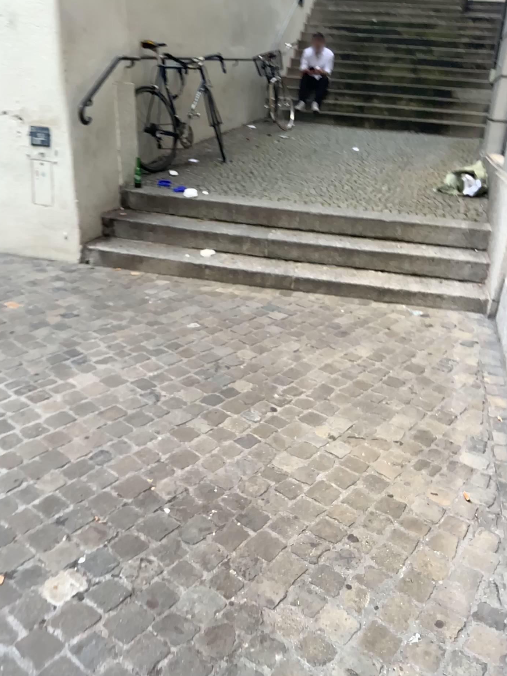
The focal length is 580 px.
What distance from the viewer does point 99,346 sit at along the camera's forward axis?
9.27ft

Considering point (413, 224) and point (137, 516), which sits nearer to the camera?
point (137, 516)

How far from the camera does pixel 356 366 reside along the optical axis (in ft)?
9.13

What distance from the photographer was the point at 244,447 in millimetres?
2146

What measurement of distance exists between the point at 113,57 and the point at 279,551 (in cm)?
377

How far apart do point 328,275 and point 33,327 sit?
182cm

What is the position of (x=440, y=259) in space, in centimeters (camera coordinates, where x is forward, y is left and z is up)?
(386, -124, 52)

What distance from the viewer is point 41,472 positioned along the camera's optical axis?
1.94m

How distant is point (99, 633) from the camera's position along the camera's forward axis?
4.59 ft

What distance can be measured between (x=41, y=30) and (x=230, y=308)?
6.92 ft

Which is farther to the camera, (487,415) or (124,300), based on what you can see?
(124,300)

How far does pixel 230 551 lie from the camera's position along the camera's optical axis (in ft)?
5.45

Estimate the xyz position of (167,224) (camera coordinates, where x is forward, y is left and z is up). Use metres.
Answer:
(4.23, 0.63, 0.83)

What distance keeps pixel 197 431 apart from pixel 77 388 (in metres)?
0.60

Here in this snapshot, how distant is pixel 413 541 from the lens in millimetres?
1738

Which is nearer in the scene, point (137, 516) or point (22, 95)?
point (137, 516)

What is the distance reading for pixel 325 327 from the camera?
318cm

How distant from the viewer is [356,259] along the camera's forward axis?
395 centimetres

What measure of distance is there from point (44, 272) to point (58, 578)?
264 centimetres

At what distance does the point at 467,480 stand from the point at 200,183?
3.47 metres

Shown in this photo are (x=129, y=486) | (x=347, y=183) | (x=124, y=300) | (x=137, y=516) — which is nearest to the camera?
(x=137, y=516)

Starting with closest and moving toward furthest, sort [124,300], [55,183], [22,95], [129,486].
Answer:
[129,486] < [124,300] < [22,95] < [55,183]

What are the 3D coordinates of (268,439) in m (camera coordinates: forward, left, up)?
(2.20, -0.06, -0.38)
